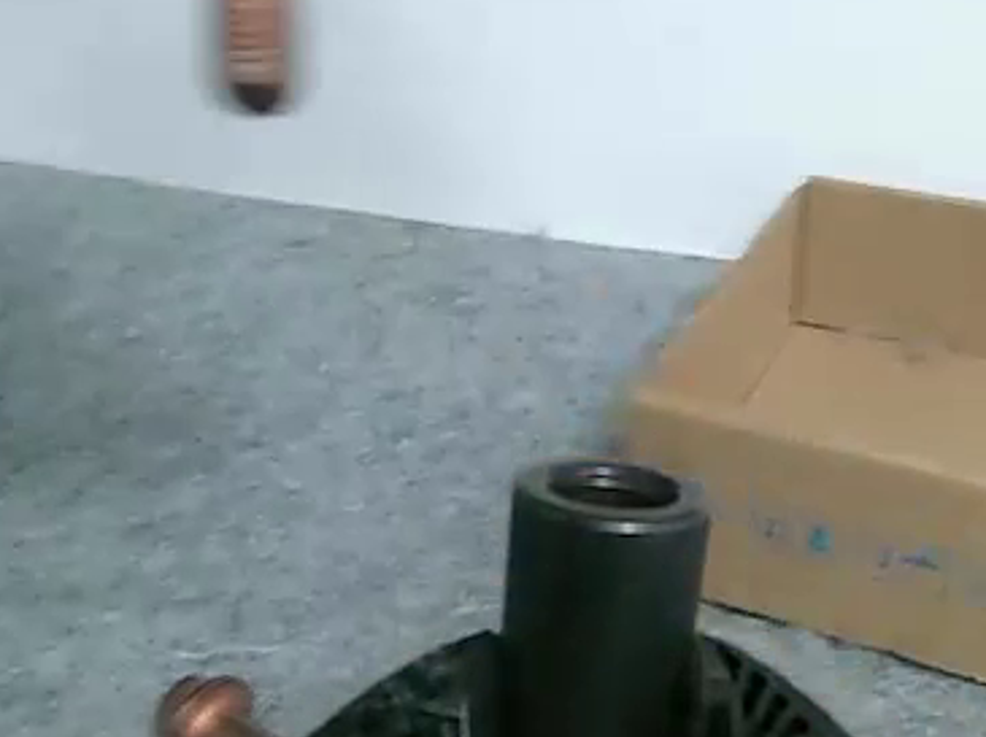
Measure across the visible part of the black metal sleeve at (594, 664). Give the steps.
Physical size: about 1.8 cm
Opposite edges: (500, 649), (689, 680)
Size in pixels = sqrt((689 - 500)^2 + (680 - 649)^2) = 192 px
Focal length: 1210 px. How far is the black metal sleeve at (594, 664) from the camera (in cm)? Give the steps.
Depth = focal length * physical size / size in pixels = 1210 * 1.8 / 192 = 11.3 cm
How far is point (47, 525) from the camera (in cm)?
31.4
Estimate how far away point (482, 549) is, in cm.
30.7
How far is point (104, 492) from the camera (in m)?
0.327
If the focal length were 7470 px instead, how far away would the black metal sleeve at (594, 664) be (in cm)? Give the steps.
Depth = focal length * physical size / size in pixels = 7470 * 1.8 / 192 = 70.0 cm
